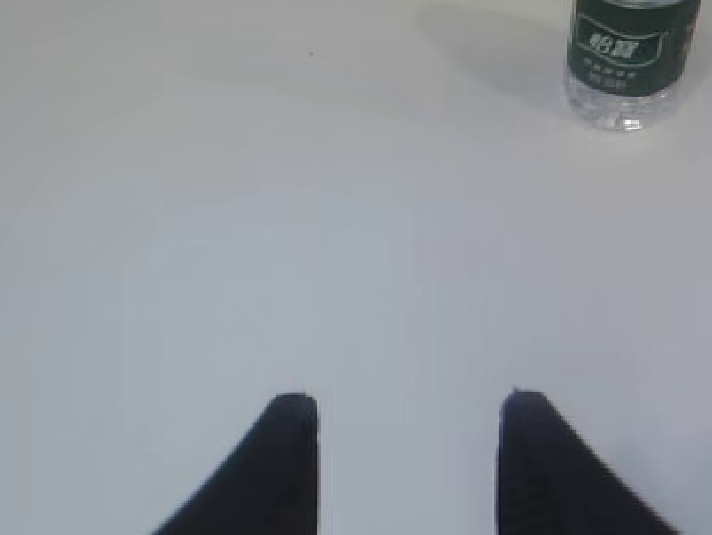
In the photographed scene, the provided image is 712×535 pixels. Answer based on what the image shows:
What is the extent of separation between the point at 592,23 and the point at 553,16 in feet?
0.340

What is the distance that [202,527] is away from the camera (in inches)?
3.37

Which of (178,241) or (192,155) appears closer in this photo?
(178,241)

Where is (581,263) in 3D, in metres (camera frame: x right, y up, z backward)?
(0.105, 0.002, -0.400)

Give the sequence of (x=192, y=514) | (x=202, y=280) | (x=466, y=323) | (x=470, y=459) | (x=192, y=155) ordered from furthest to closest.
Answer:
(x=192, y=155) → (x=202, y=280) → (x=466, y=323) → (x=470, y=459) → (x=192, y=514)

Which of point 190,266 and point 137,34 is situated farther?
point 137,34

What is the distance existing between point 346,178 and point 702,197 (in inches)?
6.92

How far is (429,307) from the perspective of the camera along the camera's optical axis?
39.6 cm

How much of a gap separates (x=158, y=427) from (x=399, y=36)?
0.267 meters

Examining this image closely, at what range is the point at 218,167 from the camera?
46.0cm

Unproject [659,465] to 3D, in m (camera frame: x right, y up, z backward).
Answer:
(0.120, -0.077, -0.344)

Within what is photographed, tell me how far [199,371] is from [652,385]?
19.5 cm

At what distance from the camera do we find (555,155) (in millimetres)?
441

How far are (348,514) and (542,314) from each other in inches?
4.79

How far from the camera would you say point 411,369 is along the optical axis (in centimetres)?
37.9

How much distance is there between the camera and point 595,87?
1.416 ft

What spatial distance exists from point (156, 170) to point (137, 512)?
0.601ft

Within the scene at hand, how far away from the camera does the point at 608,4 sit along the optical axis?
39.1 cm

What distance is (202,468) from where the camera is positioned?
0.364 metres

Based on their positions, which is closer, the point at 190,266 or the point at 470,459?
the point at 470,459

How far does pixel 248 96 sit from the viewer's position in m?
0.490

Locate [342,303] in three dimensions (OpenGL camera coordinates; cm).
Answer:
(-0.6, -1.7, -40.2)

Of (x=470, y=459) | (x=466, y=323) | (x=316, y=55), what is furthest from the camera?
(x=316, y=55)
